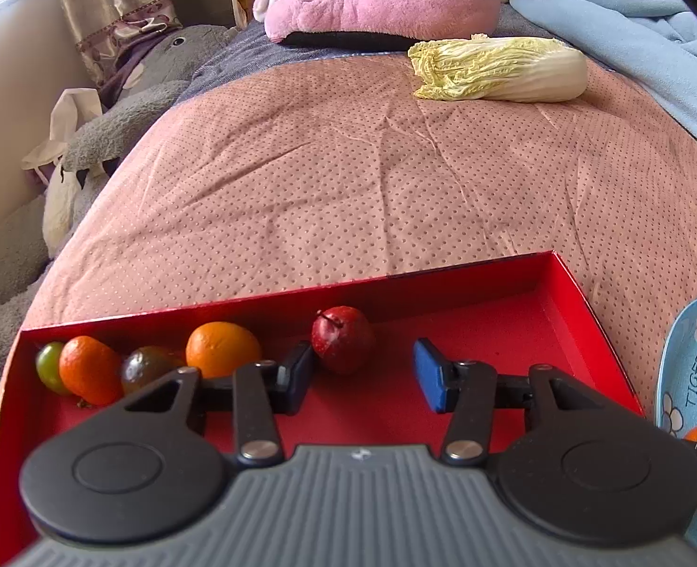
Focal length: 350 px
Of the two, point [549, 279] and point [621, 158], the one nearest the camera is point [549, 279].
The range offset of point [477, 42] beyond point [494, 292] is 4.4 inches.
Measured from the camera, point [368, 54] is 15.3 inches away.
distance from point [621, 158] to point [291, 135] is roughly 12.6 inches
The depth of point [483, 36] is 12.4 inches.
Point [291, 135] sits 11.3 inches from the camera.
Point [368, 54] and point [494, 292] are 14.7 inches apart.
